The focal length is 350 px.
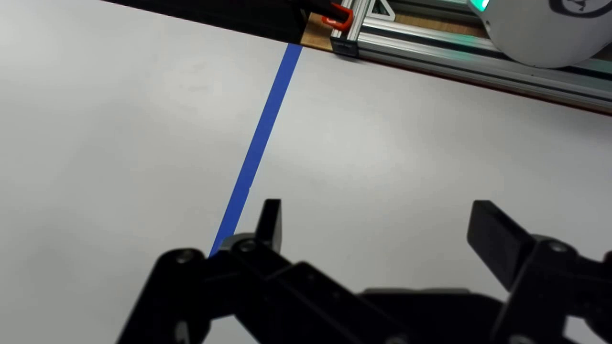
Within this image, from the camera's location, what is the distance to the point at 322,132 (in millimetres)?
491

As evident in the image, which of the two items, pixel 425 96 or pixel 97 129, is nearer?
pixel 425 96

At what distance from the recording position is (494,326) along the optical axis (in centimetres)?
7.4

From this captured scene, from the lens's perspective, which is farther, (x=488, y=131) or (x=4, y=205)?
(x=4, y=205)

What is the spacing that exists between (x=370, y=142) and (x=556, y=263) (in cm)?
37.4

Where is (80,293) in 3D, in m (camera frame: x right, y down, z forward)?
(-0.348, 0.184, 0.537)

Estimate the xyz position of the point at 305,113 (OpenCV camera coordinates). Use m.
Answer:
(-0.004, -0.086, 0.500)

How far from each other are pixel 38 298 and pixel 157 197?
0.825 ft

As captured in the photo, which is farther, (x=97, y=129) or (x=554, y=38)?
(x=97, y=129)

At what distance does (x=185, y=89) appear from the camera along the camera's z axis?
0.551 m

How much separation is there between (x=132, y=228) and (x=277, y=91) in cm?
30.3

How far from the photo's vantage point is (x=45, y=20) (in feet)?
2.095

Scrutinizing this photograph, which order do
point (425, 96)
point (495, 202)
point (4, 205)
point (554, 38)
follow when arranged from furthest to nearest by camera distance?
point (4, 205), point (425, 96), point (495, 202), point (554, 38)

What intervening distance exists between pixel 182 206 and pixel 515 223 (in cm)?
47.1

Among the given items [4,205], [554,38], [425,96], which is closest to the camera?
[554,38]

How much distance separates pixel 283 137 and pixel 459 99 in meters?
0.240

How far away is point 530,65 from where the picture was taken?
431mm

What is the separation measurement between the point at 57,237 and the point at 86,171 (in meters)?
0.114

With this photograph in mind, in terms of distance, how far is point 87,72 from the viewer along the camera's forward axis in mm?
599

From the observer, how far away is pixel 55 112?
1.971ft

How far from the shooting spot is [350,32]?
47.7cm

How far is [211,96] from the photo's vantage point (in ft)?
1.767

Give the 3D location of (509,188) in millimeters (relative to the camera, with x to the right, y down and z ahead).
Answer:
(245, 19, 426)
